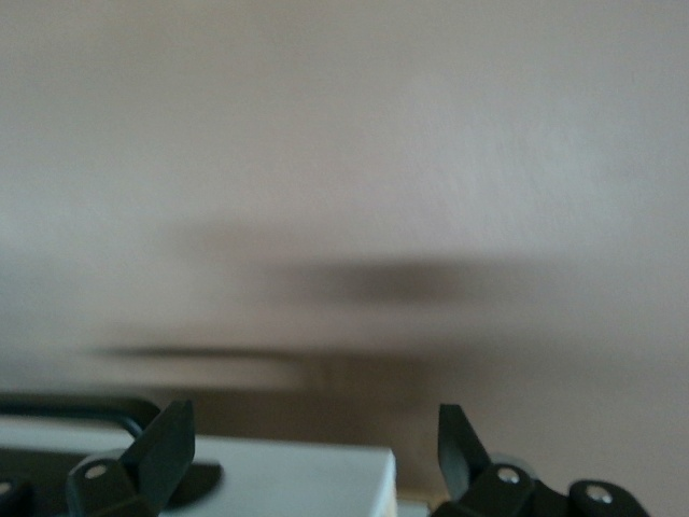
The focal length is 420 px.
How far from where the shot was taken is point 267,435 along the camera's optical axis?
317 mm

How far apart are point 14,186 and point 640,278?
1.575 feet

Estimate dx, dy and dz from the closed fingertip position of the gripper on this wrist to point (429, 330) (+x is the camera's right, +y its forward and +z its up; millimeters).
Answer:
(65, 114, 13)

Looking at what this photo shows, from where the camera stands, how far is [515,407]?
0.268m

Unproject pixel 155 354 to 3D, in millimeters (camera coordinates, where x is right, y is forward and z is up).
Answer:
(-156, 336, -77)

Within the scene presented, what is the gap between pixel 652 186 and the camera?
0.237 metres

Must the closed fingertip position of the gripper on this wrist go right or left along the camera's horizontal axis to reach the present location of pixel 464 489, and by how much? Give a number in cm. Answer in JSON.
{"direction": "right", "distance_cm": 4.3}

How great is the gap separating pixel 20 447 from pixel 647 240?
0.383 metres

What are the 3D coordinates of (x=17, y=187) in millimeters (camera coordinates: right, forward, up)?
(-285, 357, 62)

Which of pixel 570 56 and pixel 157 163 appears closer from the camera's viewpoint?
pixel 570 56

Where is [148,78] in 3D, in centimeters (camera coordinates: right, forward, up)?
(-15.1, 31.4, 13.8)

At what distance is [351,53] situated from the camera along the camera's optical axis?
0.273m

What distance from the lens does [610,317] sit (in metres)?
0.249

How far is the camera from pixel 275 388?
311 millimetres

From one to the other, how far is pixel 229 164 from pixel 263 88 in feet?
0.191

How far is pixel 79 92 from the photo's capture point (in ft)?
1.086

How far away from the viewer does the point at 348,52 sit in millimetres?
274

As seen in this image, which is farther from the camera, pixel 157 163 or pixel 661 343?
pixel 157 163

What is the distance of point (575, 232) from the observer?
0.819 feet

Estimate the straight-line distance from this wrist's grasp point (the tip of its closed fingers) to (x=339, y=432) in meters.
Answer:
0.152

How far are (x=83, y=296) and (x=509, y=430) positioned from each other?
0.348 m

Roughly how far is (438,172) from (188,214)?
0.612ft

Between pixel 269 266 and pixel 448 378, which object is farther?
pixel 269 266

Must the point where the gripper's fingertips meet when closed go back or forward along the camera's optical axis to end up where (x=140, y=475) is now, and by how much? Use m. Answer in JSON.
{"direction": "back", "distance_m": 0.051}

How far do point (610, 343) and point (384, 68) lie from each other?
0.727ft
